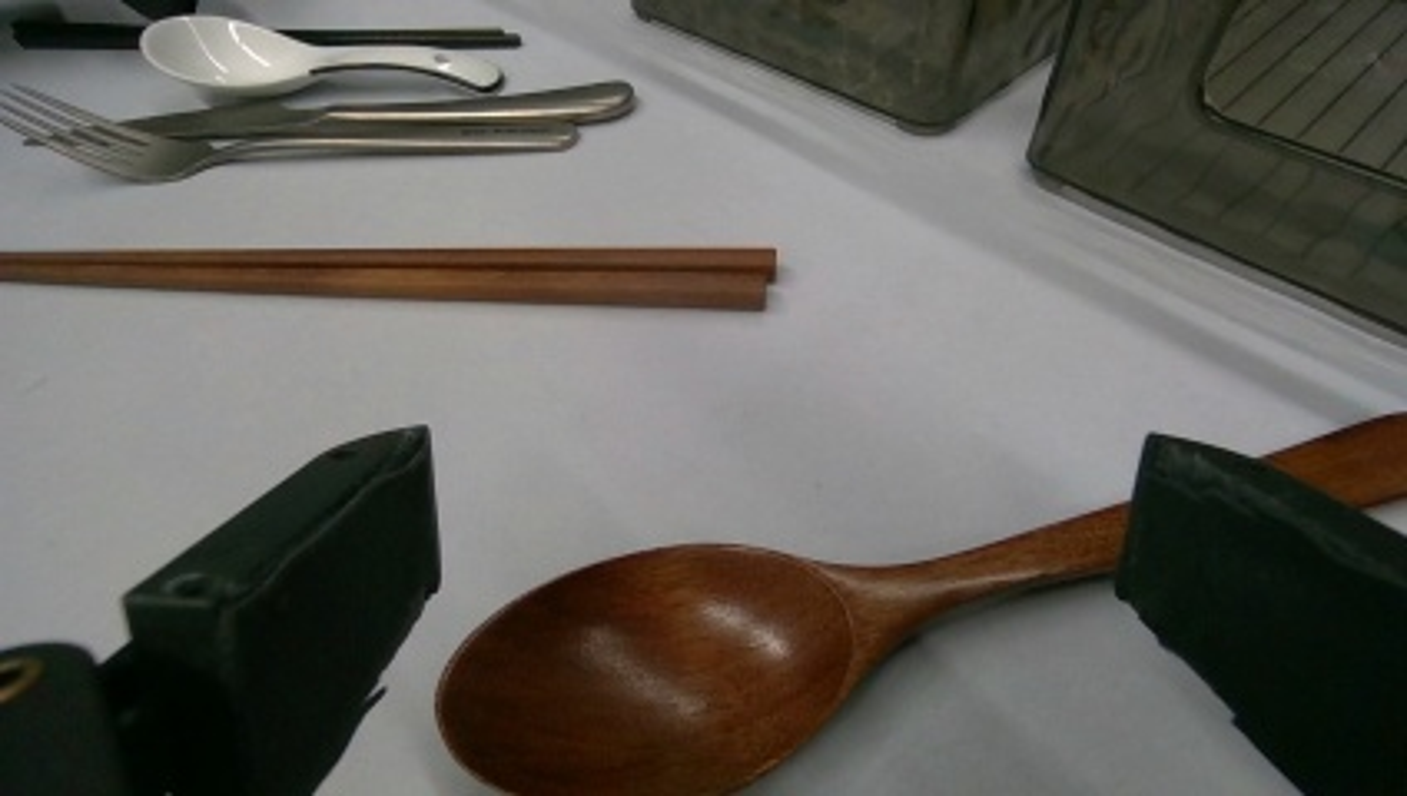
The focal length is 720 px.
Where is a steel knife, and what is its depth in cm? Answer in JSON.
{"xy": [602, 101], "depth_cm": 23.5}
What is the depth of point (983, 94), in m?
0.22
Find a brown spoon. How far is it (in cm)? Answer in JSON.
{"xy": [652, 678], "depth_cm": 11.3}
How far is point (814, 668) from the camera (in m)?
0.11
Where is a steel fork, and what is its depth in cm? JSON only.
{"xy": [131, 154], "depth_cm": 24.9}
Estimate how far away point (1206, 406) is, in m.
0.15
